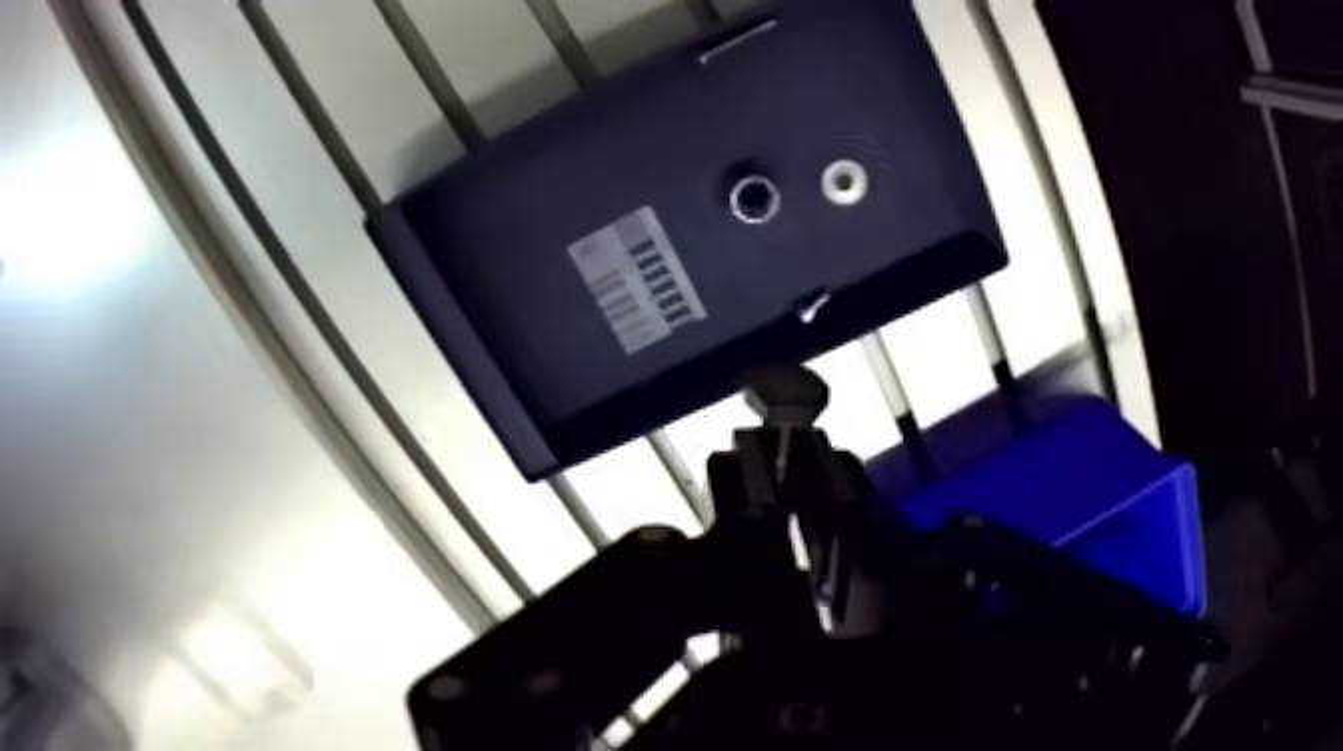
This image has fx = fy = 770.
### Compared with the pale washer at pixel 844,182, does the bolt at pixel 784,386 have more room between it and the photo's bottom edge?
no

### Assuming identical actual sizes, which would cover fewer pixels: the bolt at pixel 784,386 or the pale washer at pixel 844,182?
the pale washer

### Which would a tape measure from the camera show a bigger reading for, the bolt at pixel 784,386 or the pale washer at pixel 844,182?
the pale washer

